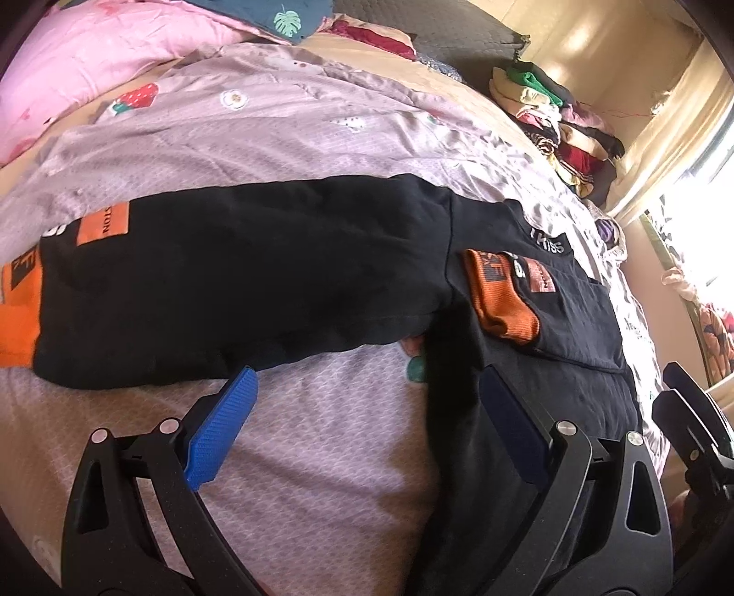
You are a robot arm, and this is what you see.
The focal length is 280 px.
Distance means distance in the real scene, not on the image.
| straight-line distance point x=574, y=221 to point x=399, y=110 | 18.6 in. |
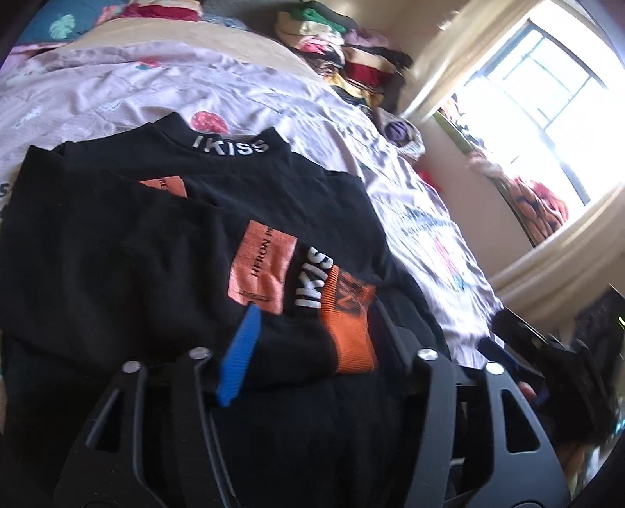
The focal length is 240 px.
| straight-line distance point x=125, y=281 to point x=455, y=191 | 67.2 in. |
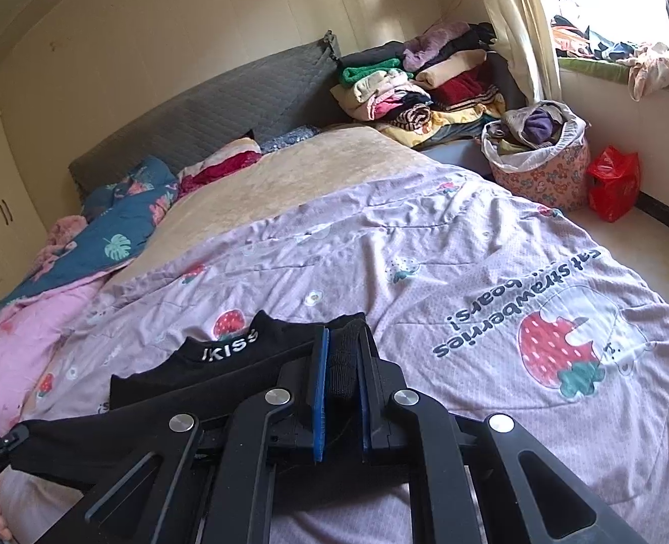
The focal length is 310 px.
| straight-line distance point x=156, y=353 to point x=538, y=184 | 57.5 in. |
